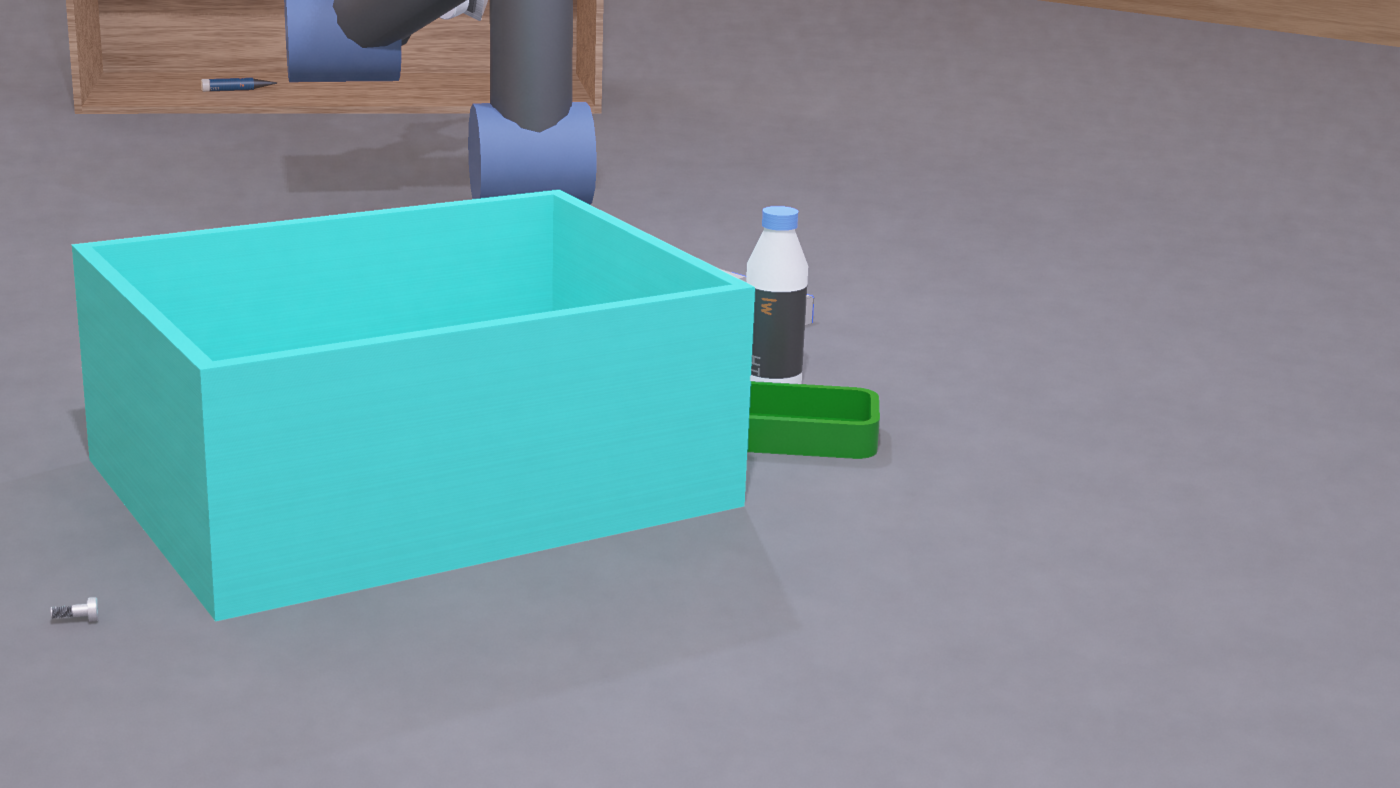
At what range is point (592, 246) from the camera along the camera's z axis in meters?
1.53

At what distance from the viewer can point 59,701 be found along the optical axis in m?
1.11

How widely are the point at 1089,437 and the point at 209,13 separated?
1.70 metres

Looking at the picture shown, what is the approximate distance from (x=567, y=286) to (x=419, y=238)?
5.20 inches

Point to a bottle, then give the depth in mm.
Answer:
(778,299), 1600 mm

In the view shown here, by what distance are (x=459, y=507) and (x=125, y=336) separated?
0.843 ft

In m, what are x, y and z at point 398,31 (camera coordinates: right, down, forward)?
(-0.310, -0.373, 1.952)

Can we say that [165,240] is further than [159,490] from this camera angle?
Yes

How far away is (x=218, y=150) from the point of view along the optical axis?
239.1cm

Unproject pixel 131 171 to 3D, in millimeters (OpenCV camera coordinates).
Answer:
(-681, -267, 2276)

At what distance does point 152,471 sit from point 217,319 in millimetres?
199

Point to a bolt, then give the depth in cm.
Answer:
(78, 610), 119.4 cm

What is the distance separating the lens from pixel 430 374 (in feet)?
4.04

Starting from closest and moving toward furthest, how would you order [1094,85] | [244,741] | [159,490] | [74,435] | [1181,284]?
1. [244,741]
2. [159,490]
3. [74,435]
4. [1181,284]
5. [1094,85]

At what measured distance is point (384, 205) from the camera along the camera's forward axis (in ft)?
7.12

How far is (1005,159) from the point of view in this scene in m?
2.50

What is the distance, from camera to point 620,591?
4.158 feet

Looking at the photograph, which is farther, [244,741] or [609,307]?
[609,307]

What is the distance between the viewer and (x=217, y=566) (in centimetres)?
119.5
